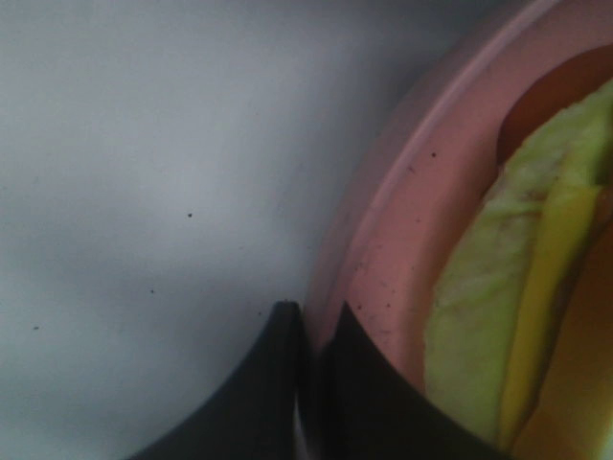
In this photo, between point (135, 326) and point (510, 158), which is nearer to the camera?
point (510, 158)

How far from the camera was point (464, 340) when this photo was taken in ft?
0.392

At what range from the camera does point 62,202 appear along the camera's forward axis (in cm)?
17.9

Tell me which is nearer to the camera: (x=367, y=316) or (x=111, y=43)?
(x=367, y=316)

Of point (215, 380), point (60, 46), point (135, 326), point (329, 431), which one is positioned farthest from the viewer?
point (215, 380)

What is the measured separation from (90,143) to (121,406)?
0.114 meters

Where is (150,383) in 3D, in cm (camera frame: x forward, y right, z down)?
(21.2, -6.9, 7.6)

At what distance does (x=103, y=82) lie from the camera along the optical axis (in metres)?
0.174

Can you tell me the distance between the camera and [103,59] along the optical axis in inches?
6.79

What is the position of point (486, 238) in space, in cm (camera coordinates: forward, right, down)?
(11.7, 4.4, 0.7)

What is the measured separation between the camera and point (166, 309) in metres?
0.206

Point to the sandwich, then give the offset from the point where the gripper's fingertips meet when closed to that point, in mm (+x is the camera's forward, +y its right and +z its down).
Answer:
(479,315), offset (-2, 42, -6)

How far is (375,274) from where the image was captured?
11.5 cm

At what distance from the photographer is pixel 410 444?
0.062 meters

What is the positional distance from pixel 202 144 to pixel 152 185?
26mm

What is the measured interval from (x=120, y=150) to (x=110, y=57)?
0.033m

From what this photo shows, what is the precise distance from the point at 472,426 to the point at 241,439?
0.082m

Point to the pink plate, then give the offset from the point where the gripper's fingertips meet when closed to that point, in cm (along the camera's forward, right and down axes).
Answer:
[402,220], offset (-0.8, 2.2, -2.9)

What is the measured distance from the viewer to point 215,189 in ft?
0.660
